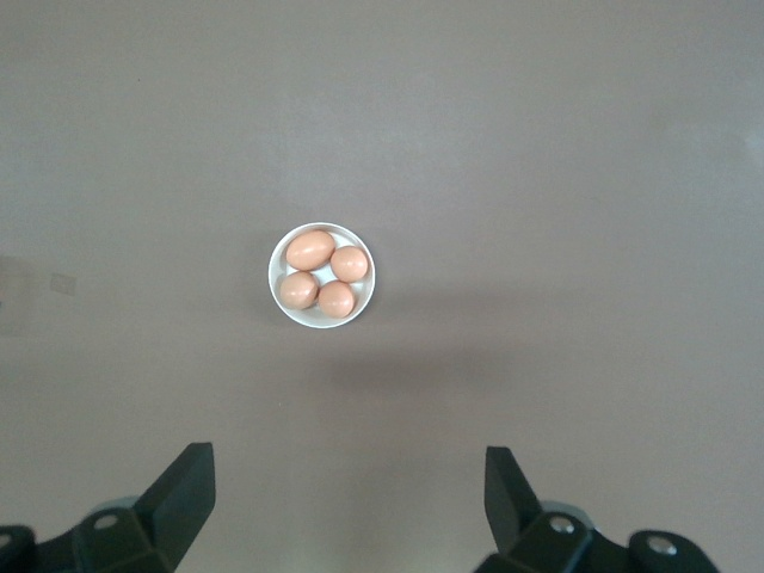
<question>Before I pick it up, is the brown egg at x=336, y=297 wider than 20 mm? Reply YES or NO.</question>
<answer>YES</answer>
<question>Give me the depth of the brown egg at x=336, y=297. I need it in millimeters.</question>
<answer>516 mm</answer>
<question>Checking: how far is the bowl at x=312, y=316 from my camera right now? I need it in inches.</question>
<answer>20.9 in</answer>
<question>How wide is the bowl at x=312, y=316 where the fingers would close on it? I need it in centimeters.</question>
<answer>11.9 cm</answer>
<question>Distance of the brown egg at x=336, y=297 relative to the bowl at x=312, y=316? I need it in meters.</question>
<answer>0.039 m</answer>
